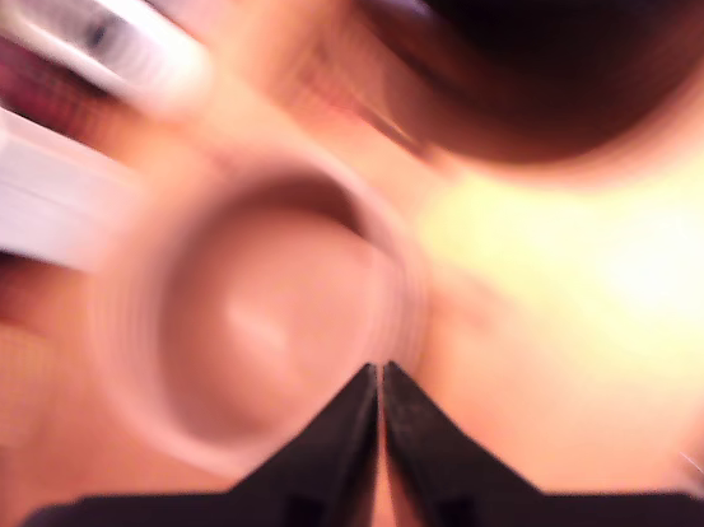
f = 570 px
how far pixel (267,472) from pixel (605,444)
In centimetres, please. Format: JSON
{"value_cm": 28.4}
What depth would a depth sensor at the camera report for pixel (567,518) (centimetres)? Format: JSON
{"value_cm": 5.5}
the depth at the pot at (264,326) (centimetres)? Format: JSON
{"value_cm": 40.2}
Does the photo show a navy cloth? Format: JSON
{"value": false}
